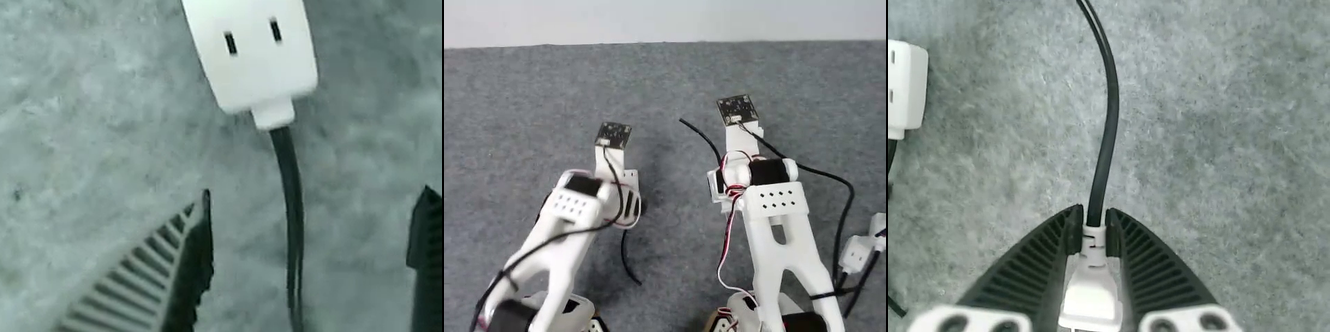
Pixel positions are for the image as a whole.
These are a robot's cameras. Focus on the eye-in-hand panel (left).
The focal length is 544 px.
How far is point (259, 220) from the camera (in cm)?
15.1
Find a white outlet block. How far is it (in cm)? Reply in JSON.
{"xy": [243, 8], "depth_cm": 12.4}
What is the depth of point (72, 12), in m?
0.14
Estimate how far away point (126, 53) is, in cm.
14.1
